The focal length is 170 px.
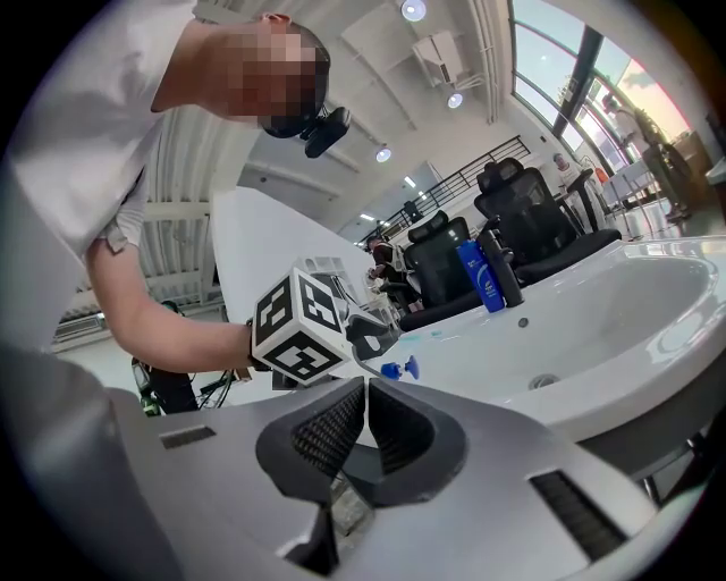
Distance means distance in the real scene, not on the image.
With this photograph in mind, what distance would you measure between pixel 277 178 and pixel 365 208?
312.7 cm

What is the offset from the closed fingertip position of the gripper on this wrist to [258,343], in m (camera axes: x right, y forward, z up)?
(-0.091, 0.025, 0.005)

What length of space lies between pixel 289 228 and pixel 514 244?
3.272 meters

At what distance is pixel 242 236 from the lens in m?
1.359

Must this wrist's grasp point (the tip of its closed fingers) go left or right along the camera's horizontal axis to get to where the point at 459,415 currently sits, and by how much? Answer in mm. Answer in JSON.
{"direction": "right", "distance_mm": 43}

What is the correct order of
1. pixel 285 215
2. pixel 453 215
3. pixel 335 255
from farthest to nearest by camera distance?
pixel 453 215, pixel 335 255, pixel 285 215

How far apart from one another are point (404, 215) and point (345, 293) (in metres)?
5.121

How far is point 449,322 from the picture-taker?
1.518 feet

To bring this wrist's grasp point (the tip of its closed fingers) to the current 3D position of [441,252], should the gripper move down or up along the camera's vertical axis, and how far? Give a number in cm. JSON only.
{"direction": "up", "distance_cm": 32.5}

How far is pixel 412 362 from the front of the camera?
26.4cm

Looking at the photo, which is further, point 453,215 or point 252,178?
point 453,215

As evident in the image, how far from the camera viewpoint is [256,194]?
256.8 centimetres

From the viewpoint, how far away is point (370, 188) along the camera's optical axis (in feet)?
18.167

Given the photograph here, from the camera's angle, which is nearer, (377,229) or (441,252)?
(441,252)

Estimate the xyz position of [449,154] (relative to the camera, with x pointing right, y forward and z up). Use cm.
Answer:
(259.6, 433.7, 432.8)

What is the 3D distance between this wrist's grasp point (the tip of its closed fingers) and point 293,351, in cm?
6.4

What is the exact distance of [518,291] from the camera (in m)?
0.322

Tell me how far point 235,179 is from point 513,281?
7.529 ft

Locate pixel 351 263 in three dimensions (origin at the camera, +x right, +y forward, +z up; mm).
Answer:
(-409, 3837, 578)

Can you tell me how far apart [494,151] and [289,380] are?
6659 millimetres

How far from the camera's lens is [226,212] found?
1287mm

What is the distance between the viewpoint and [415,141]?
4.453 metres

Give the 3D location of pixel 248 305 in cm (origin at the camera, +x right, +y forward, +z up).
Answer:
(-99.0, 123.2, -13.8)

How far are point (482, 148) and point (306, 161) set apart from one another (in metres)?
5.429

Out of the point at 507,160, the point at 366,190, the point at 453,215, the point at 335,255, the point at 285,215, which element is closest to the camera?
the point at 507,160

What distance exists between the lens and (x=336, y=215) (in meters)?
6.205

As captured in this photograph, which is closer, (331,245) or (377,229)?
(331,245)
